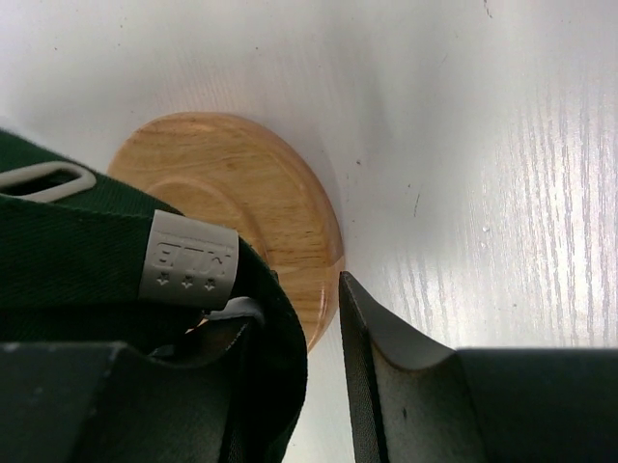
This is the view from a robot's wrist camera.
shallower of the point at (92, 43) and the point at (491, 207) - The point at (491, 207)
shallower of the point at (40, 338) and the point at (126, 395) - The point at (126, 395)
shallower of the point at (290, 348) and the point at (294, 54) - The point at (290, 348)
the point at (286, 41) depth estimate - 18 centimetres
